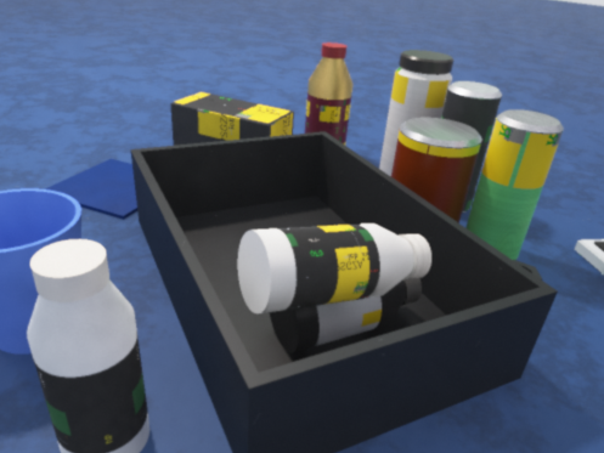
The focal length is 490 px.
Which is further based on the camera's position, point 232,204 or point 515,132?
point 232,204

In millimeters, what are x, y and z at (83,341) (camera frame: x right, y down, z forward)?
(-95, 50, 212)

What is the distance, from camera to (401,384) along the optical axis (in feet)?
0.881

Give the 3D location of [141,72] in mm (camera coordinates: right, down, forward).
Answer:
(-324, -311, 999)

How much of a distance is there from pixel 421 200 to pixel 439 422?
17.1cm

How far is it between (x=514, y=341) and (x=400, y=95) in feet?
1.049

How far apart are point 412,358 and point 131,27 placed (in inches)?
57.98

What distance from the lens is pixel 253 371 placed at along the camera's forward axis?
223 mm

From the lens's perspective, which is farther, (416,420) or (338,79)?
(338,79)

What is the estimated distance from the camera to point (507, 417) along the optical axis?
0.995 feet

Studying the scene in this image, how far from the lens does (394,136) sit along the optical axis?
0.560 m

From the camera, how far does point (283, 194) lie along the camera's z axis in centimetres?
53.3

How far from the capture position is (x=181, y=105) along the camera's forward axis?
0.561 meters

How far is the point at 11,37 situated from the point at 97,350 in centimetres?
127.7

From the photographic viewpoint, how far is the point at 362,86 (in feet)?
3.375

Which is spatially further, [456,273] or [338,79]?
[338,79]

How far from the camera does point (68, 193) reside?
0.513 metres
